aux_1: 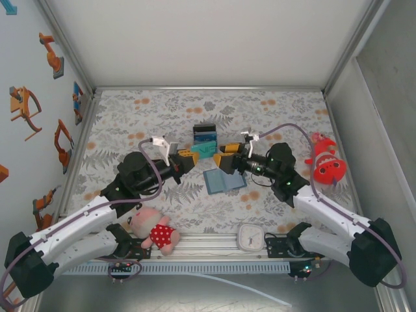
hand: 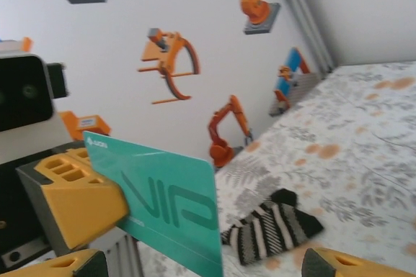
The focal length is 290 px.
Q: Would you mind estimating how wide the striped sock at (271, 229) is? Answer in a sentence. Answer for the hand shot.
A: I'd say 121 mm.
